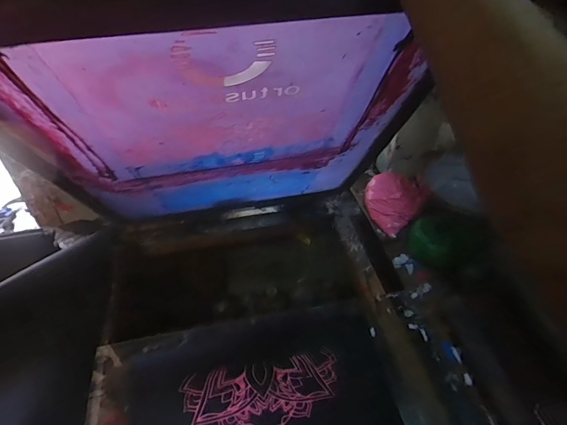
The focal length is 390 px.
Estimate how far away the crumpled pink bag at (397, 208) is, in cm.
80.2
